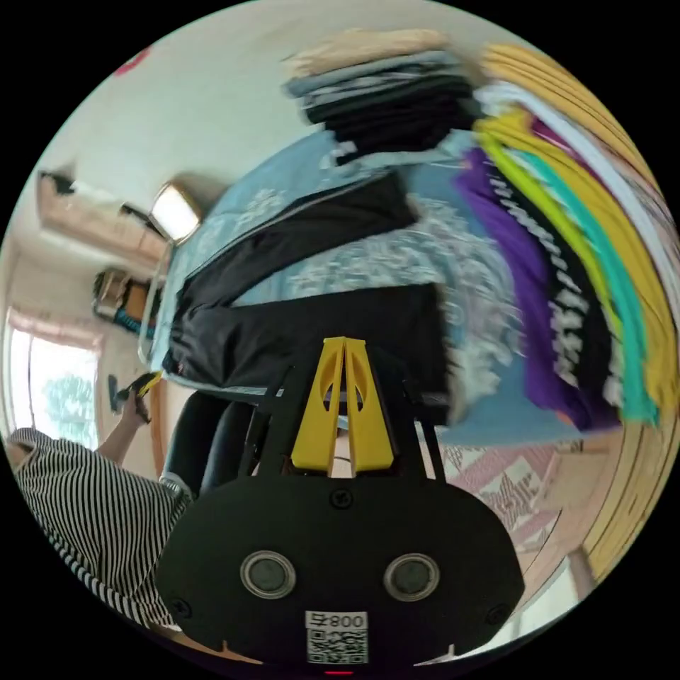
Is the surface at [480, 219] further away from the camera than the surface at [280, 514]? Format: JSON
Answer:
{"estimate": true}
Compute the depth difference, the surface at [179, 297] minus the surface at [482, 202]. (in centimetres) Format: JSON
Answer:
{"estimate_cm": 48.7}
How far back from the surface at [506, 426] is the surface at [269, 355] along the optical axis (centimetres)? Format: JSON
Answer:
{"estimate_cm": 18.5}
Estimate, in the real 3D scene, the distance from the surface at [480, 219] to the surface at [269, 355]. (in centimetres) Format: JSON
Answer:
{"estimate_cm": 45.6}
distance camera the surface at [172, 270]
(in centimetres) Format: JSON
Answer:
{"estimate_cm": 101.2}
